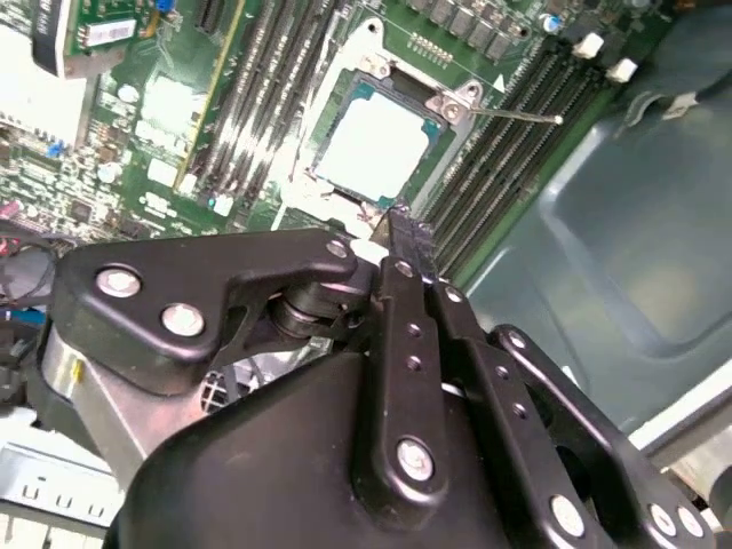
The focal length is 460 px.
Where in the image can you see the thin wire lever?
[520, 114]

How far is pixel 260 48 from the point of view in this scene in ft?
0.684

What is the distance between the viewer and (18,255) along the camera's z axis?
0.887 ft

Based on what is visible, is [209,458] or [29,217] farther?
[29,217]

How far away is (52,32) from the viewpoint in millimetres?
146

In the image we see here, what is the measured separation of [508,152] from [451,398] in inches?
6.97

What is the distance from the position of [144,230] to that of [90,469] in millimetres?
140

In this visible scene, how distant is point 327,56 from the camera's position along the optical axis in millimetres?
212

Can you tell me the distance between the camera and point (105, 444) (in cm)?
6.6

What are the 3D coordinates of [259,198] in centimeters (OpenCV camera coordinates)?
(-5.8, -4.1, 25.2)

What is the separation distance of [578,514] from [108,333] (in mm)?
73

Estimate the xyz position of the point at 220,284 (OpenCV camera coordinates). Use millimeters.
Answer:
(-26, 2, 81)

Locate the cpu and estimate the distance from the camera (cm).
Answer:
[372, 150], 22.9 cm

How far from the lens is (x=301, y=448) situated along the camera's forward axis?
0.063m

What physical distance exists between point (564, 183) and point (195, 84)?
0.194m

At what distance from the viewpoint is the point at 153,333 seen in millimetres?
64

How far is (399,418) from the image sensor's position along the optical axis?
6.7 cm

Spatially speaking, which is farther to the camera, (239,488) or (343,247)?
(343,247)

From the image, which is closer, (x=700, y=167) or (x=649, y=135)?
(x=700, y=167)
